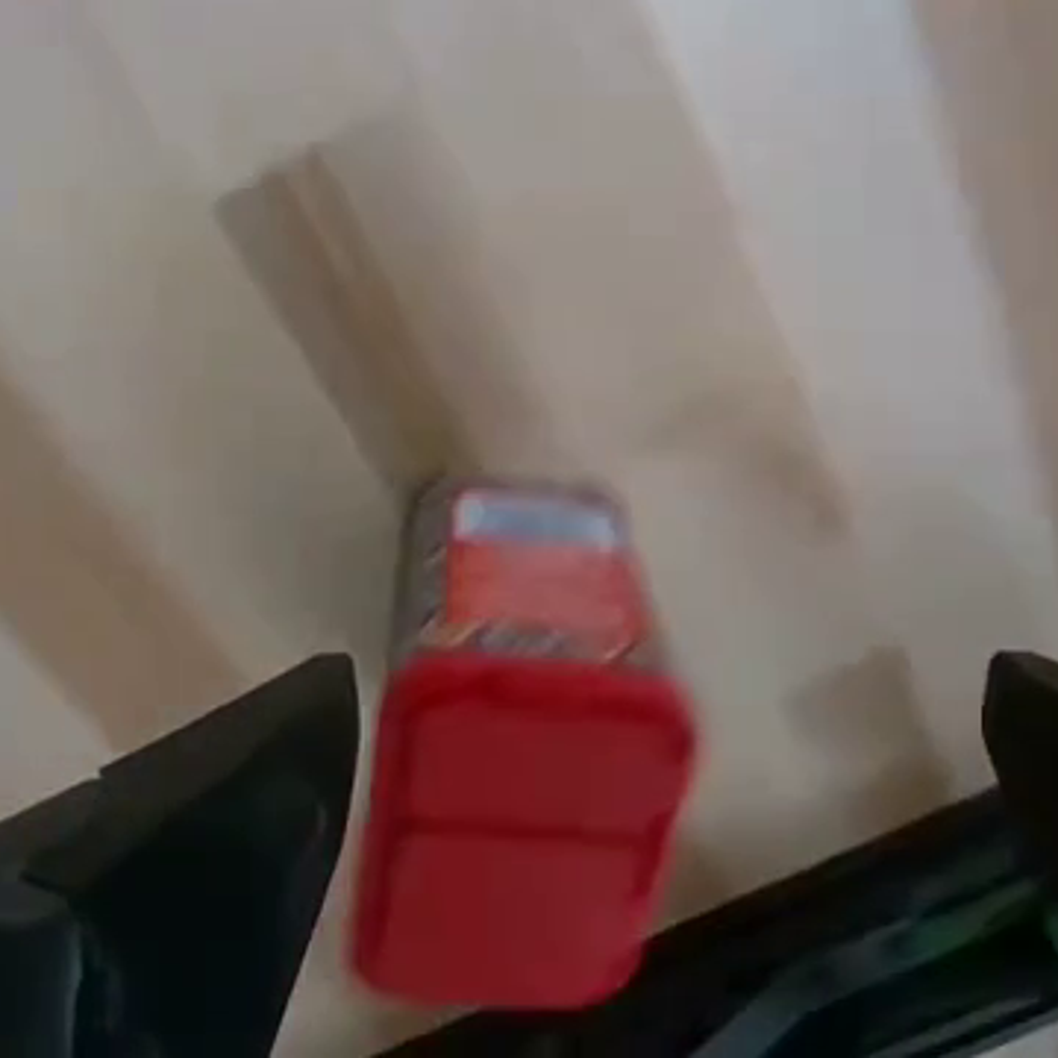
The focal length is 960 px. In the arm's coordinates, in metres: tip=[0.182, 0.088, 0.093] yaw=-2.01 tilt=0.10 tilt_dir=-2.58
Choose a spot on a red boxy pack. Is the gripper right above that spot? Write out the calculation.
Red boxy pack: pixel (533, 750)
Where the gripper would land: (602, 425)
Offset right in the image ~ -0.017 m
Offset up in the image ~ -0.017 m
Image right, in the arm's axes = (cos(yaw), sin(yaw)) = (cos(-2.01), sin(-2.01)) = (-0.425, -0.905)
Image up, in the arm's axes = (-sin(yaw), cos(yaw)) = (0.905, -0.425)
Move = offset right * image right + offset up * image up = -0.017 * (-0.425, -0.905) + (-0.017) * (0.905, -0.425) = (-0.008, 0.023) m
Target = tip + move = (0.182, 0.088) + (-0.008, 0.023) = (0.174, 0.111) m
Length of the move = sqrt((-0.008)**2 + 0.023**2) = 0.024 m
Lined up (within 0.02 m)? 0.024 >= 0.02, so no
